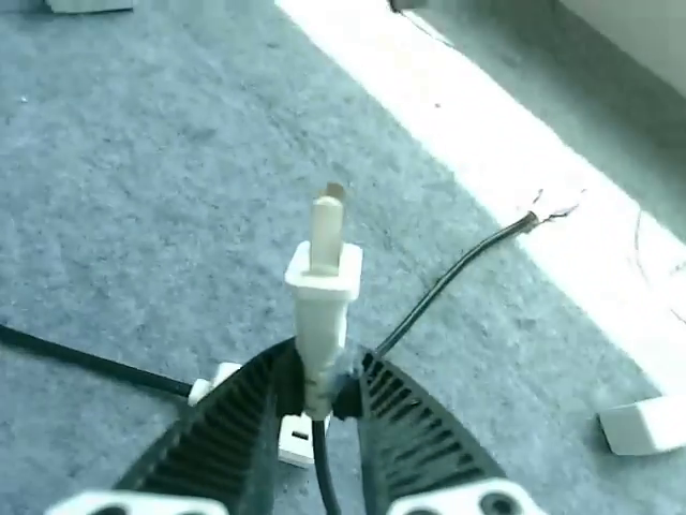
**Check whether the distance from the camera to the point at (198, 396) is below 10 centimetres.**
No

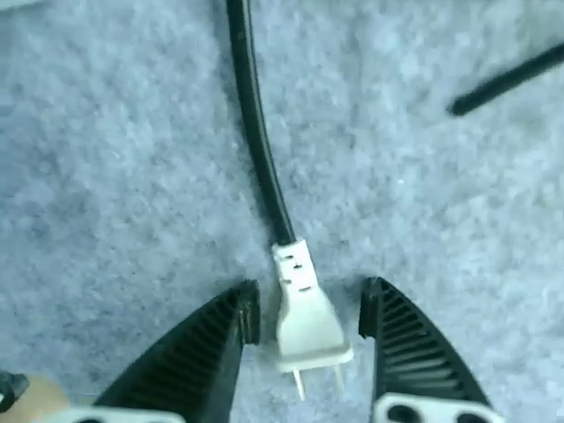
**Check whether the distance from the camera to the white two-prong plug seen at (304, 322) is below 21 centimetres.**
Yes

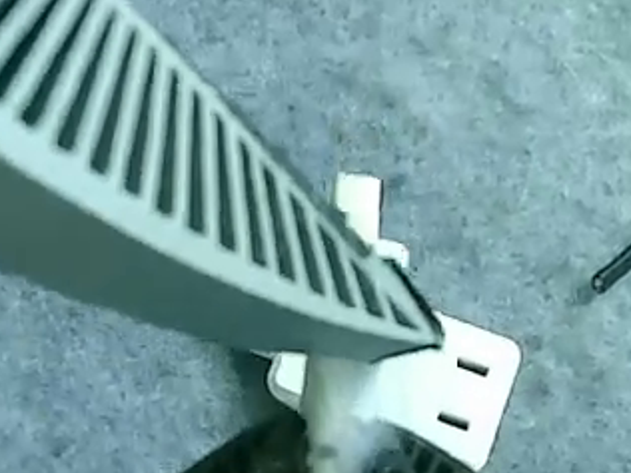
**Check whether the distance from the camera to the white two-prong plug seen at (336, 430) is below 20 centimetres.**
Yes

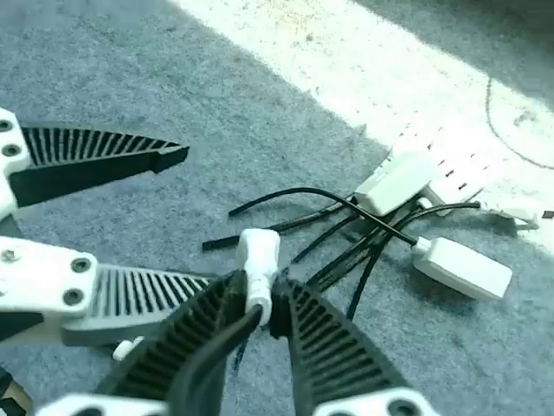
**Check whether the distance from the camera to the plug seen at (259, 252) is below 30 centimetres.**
Yes

